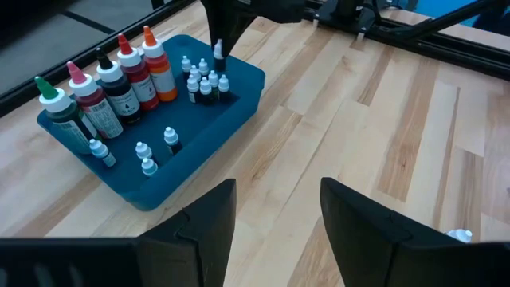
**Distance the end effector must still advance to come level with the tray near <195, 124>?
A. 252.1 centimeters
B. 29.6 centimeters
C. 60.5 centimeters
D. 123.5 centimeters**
B. 29.6 centimeters

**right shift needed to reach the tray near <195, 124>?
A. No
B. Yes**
A. No

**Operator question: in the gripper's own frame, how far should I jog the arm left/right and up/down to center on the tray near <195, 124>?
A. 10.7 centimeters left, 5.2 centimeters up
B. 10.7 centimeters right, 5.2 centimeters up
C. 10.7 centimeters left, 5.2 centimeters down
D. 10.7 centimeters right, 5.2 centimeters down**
C. 10.7 centimeters left, 5.2 centimeters down

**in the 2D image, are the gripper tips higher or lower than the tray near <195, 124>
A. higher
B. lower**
B. lower

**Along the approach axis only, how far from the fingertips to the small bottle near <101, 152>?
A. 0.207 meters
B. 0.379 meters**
A. 0.207 meters

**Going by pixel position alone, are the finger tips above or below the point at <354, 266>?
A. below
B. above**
B. above

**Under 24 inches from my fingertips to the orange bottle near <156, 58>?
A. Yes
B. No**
A. Yes

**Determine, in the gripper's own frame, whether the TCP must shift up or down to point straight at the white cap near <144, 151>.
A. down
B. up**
A. down

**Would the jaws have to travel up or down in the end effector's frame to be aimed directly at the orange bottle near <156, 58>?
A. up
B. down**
A. up

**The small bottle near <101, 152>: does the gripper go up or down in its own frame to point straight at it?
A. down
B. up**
A. down

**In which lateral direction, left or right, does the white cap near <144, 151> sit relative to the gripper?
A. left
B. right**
A. left

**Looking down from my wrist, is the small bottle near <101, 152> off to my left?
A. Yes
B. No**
A. Yes

